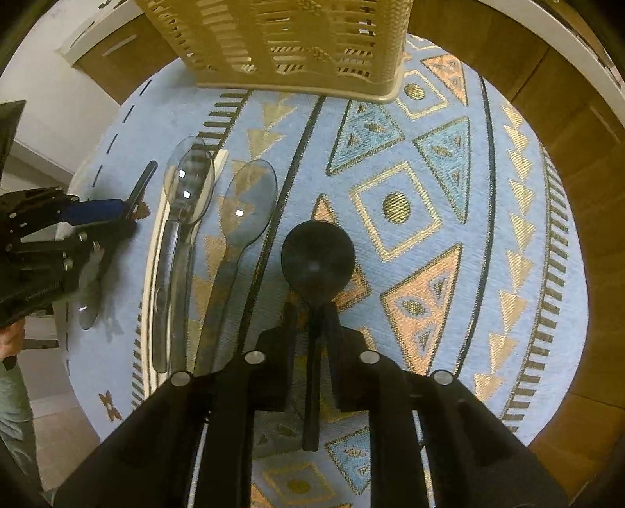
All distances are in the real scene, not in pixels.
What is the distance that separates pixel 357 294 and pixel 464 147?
0.412 ft

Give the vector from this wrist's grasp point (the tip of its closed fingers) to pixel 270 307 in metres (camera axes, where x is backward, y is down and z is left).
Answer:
(-0.004, -0.006, 0.024)

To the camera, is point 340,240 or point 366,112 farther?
point 366,112

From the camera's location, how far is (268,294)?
134mm

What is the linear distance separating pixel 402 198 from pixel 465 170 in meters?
0.054

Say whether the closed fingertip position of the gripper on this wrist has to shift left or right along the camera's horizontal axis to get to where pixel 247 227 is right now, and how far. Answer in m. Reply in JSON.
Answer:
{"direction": "left", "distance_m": 0.039}

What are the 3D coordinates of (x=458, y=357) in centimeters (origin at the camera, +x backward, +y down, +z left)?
(-11.5, 6.2, -8.8)

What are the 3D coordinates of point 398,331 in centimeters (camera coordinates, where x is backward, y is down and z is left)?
(-12.2, 4.3, -4.8)

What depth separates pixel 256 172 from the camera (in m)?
0.146

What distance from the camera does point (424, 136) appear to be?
13.5 cm

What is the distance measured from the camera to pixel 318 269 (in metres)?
0.120

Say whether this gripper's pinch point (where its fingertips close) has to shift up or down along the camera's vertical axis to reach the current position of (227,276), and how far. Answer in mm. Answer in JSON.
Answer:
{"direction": "up", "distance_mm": 23}

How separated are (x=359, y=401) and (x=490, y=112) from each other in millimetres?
220

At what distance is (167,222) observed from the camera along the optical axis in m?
0.151

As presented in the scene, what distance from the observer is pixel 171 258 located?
0.479 feet

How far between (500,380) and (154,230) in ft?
0.882

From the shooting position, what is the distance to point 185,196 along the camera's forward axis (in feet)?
0.497

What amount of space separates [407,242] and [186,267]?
13.7 centimetres

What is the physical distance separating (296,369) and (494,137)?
0.215m

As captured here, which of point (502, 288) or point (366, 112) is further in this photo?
point (366, 112)

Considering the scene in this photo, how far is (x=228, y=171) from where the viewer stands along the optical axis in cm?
14.9

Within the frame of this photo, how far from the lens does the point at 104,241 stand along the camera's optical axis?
123 millimetres

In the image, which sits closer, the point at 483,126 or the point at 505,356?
the point at 505,356

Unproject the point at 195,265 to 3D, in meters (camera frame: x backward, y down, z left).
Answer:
(-0.143, 0.007, 0.074)

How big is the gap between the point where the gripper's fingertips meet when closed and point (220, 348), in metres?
0.061
